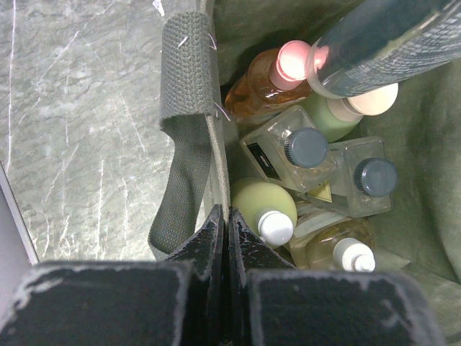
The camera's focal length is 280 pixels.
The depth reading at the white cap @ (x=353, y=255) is 24.2cm.
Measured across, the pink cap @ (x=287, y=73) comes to 2.3cm.
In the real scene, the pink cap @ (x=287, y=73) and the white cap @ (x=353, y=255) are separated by 16.2cm, point to point.
